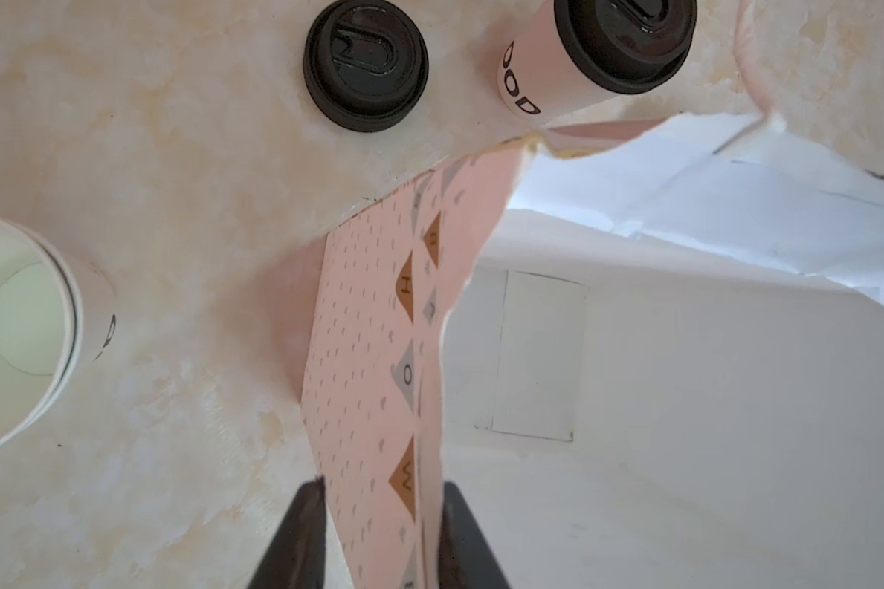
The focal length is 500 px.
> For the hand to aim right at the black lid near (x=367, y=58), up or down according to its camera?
Up.
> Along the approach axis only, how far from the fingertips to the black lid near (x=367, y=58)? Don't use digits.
Twenty-nine centimetres.
